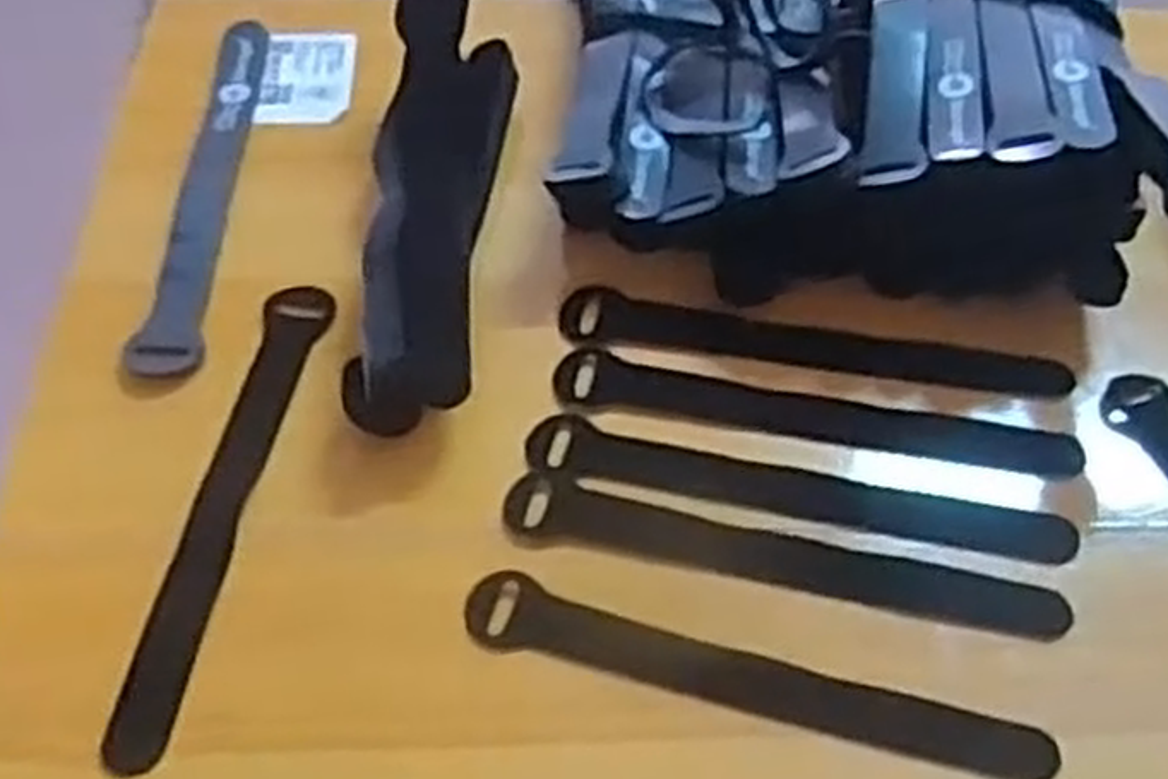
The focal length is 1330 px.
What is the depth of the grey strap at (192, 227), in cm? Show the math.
Opposite edges: (265, 28), (153, 387)
Physical size ≈ 15.1 cm
Apparent size = √((265 - 153)² + (387 - 28)²) = 376 px
Depth = focal length · physical size / apparent size = 1330 · 15.1 / 376 = 53.4 cm
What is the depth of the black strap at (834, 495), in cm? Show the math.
Opposite edges: (530, 438), (1079, 548)
Physical size ≈ 20.2 cm
Apparent size = √((1079 - 530)² + (548 - 438)²) = 560 px
Depth = focal length · physical size / apparent size = 1330 · 20.2 / 560 = 48.0 cm
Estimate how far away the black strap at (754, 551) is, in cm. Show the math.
Opposite edges: (506, 504), (1072, 611)
Physical size ≈ 20.2 cm
Apparent size = √((1072 - 506)² + (611 - 504)²) = 576 px
Depth = focal length · physical size / apparent size = 1330 · 20.2 / 576 = 46.6 cm
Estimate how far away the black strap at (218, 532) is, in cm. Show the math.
Opposite edges: (307, 286), (122, 778)
Physical size ≈ 18.2 cm
Apparent size = √((307 - 122)² + (778 - 286)²) = 526 px
Depth = focal length · physical size / apparent size = 1330 · 18.2 / 526 = 46.0 cm
